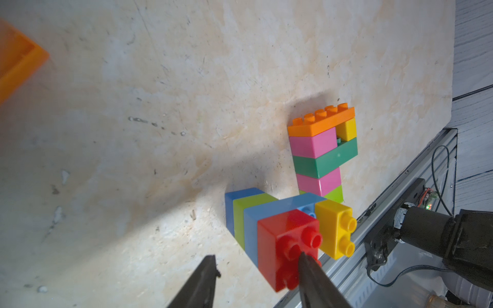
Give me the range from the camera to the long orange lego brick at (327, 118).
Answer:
15.0 cm
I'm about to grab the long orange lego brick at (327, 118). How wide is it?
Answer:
1.9 cm
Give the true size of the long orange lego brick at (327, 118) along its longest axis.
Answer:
6.6 cm
